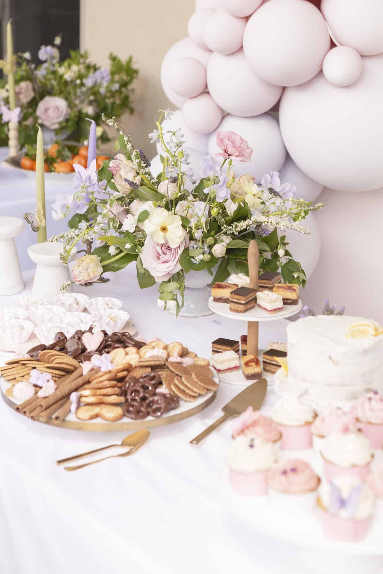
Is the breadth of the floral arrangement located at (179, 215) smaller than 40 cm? No
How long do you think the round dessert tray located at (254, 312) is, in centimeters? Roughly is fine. Approx. 16 cm
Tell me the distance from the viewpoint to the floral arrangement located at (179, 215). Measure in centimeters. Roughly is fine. Approx. 195 cm
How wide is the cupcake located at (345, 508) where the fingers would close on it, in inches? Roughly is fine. Approx. 3 in
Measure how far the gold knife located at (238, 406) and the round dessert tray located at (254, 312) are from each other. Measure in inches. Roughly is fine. Approx. 7 in
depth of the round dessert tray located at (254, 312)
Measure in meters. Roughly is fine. Approx. 1.70 m
